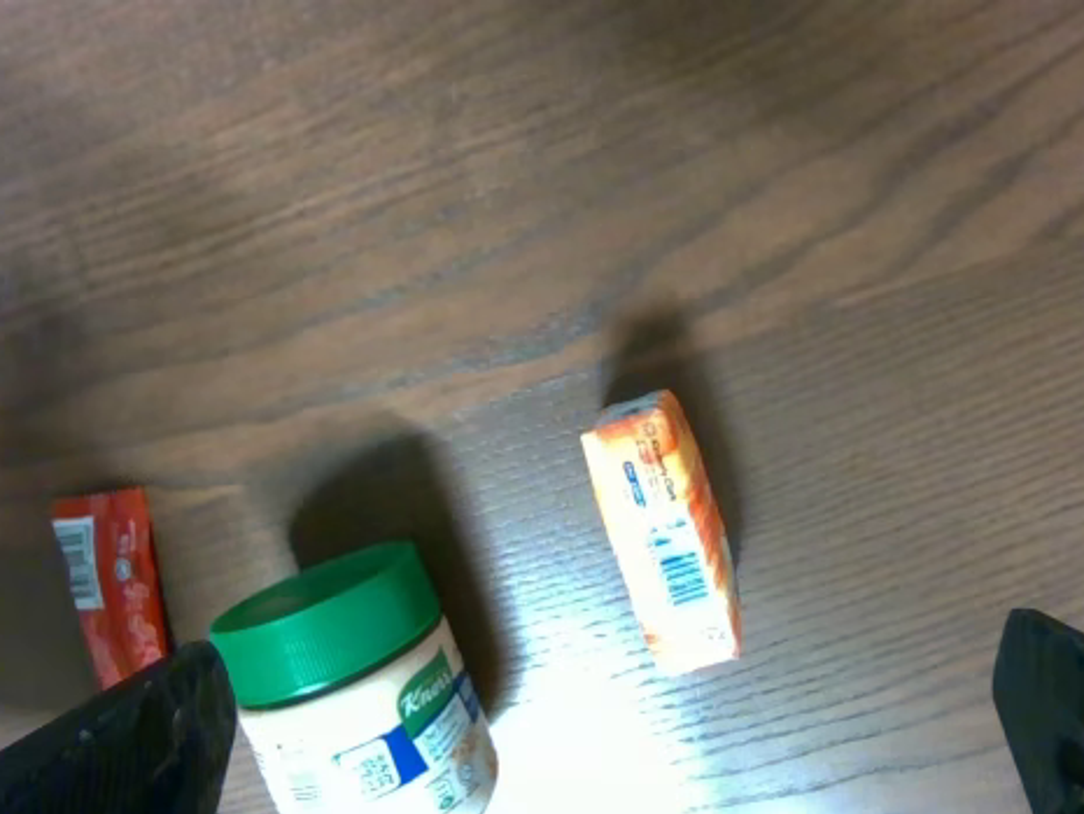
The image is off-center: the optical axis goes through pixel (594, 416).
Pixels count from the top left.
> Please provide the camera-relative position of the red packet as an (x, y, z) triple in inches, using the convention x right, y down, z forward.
(-6.9, 1.5, 10.5)
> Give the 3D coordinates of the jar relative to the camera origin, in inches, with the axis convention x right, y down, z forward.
(-2.5, 3.2, 8.2)
